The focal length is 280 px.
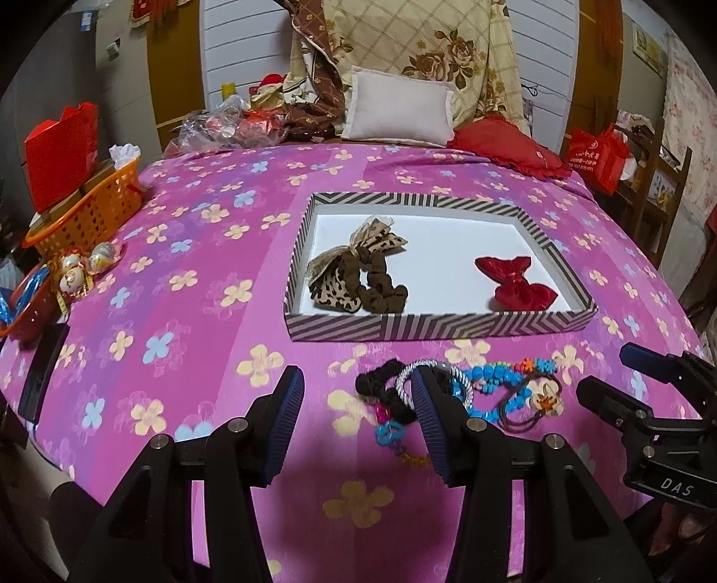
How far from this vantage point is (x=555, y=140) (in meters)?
0.948

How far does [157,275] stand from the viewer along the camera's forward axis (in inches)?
11.79

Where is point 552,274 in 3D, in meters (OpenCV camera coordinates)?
(0.259, -0.036, 0.303)

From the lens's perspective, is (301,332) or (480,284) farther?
(480,284)

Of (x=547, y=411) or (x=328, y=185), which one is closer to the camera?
(x=547, y=411)

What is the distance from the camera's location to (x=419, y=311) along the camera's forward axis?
264 mm

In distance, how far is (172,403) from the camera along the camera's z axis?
185mm

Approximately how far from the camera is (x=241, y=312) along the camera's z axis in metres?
0.259

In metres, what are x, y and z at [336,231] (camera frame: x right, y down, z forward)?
(-0.030, -0.092, 0.355)

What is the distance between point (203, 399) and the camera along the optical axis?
0.192 m

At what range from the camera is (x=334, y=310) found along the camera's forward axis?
0.849ft

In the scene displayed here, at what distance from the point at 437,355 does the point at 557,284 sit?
213 millimetres

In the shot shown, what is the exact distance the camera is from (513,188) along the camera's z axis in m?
0.532

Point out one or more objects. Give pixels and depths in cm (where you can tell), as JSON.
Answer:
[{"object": "silver-white braided bangle", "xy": [402, 380]}, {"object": "black fabric scrunchie", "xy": [374, 385], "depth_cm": 17.6}, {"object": "shallow striped cardboard tray", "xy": [403, 324], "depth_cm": 21.8}, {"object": "red velvet bow", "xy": [515, 282], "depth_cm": 27.0}, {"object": "blue beaded bracelet", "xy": [488, 381]}]

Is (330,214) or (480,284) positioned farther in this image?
(330,214)

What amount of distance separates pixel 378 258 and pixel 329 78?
0.936 meters

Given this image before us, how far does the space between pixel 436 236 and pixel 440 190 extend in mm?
174

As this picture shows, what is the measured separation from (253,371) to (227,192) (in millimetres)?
412
